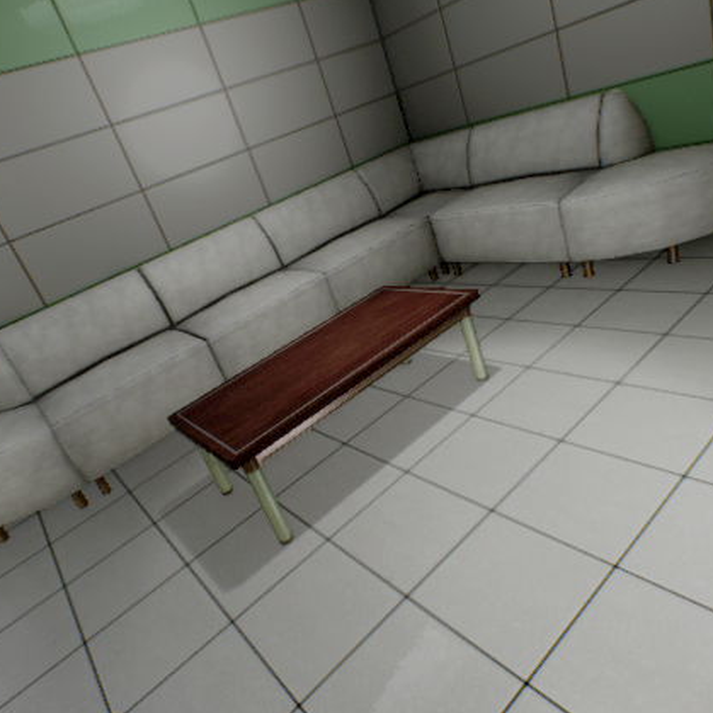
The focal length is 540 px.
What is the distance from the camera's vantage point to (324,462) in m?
2.95

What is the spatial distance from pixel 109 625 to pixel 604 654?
1.95 m

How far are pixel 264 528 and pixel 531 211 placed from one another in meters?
2.82

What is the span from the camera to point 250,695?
1862mm

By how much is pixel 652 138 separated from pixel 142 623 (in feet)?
14.4

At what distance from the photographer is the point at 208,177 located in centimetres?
436

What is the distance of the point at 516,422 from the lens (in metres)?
2.72

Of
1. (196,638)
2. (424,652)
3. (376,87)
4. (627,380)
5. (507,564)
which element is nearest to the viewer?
(424,652)

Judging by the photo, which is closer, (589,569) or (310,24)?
(589,569)

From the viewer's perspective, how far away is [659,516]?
1.99 meters

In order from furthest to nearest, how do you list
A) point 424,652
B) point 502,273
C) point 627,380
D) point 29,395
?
point 502,273, point 29,395, point 627,380, point 424,652

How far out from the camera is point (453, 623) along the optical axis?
73.5 inches

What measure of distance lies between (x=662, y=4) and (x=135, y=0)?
3.63m

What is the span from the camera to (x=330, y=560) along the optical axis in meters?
2.29

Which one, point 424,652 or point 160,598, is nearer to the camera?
point 424,652

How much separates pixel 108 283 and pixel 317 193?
1.98m

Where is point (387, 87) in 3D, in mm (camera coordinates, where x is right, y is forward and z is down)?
(290, 5330, -2681)

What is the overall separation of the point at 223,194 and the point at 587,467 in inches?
137

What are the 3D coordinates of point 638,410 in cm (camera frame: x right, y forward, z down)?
(125, 251, 24)

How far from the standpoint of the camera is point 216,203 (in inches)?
175

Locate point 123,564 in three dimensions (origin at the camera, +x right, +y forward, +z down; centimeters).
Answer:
(-118, 272, 104)

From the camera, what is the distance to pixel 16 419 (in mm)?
3290

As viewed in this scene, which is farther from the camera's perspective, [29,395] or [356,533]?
[29,395]
